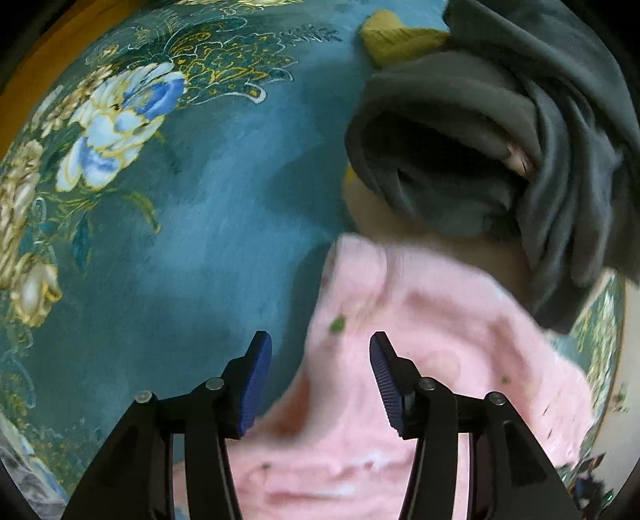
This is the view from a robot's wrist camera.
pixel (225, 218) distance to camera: 18.3 cm
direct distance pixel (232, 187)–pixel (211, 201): 2.1 cm
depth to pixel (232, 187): 18.6 cm
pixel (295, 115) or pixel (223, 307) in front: Pixel (223, 307)
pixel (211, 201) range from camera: 18.4 cm
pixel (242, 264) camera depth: 18.1 cm
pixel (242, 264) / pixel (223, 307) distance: 3.6 cm
